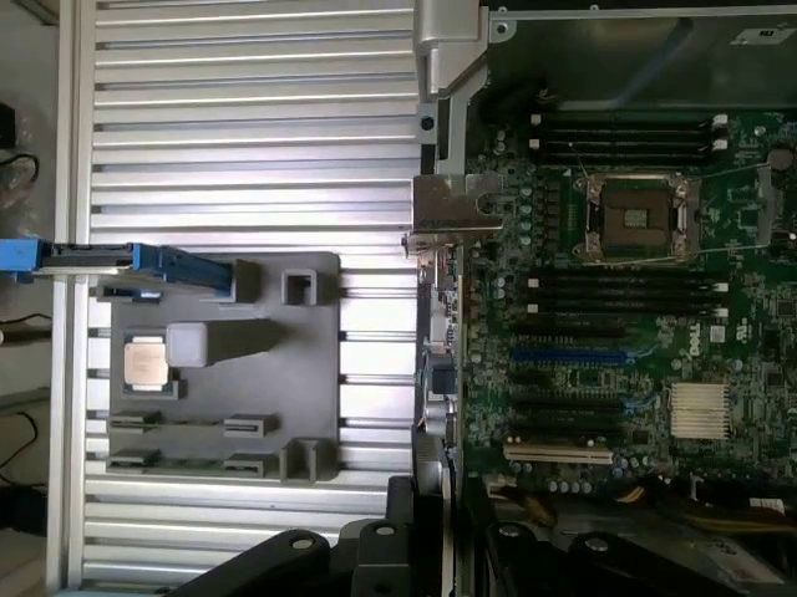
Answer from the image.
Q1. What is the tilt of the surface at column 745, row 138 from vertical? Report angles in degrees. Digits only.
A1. 88

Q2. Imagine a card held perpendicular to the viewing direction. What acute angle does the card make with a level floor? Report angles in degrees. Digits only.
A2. 6

